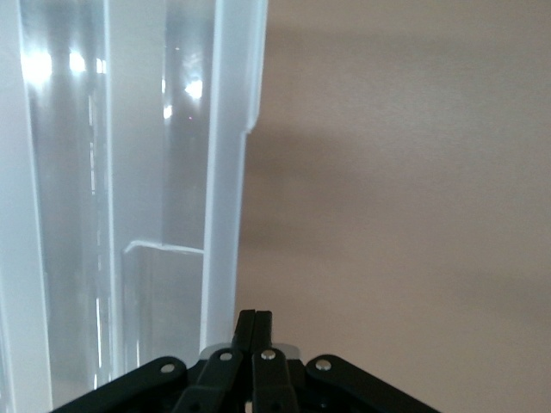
Operator: Let me know the depth of point 251,332. (in millimeters) A rough figure will do. Reply in plain English.
Robot: Somewhere near 137 mm.
Operator: From this vantage point, how far off is point 504,88 (millimeters)? A rough figure will do. Reply in plain English.
Robot: Depth: 262 mm.
Operator: I'm checking: point 502,286 further than 720 mm from the camera? Answer yes or no.
Robot: No
Operator: Pick the nearer of point 475,83 and point 300,372. Reply in plain English.
Robot: point 300,372
Operator: Give me the depth of point 150,64. (in millimeters) A rough figure will do. Reply in plain English.
Robot: Its depth is about 194 mm.
Operator: From this vantage point, how far off is point 197,346 (millimeters)? A rough figure will do. Reply in plain English.
Robot: Looks like 211 mm.
Operator: Could you work out the distance between point 251,332 and point 197,346 (millimeters)? A rough figure will do. Reply in plain English.
Robot: Just about 92 mm.
Operator: How far does point 300,372 sit from point 502,286 (millimeters)? A rough figure will do. Reply in plain English.
Robot: Roughly 267 mm in a straight line.
